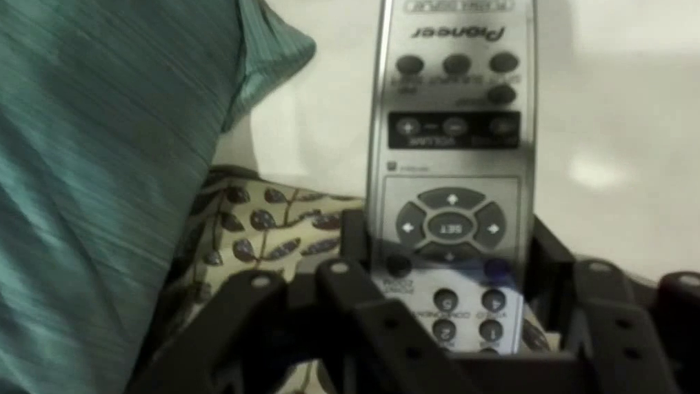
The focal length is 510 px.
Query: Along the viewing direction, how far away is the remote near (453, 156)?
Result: Its depth is about 13.3 cm.
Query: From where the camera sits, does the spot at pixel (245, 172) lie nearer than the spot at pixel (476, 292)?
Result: no
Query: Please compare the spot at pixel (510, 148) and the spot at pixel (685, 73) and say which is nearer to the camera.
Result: The spot at pixel (510, 148).
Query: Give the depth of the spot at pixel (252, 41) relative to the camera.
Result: Roughly 26.7 cm from the viewpoint.
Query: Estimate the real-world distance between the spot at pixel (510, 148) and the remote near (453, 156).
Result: They're about 1.5 cm apart.
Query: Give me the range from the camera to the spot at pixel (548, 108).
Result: 26.3 cm from the camera.
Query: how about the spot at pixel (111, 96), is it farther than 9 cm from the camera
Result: yes
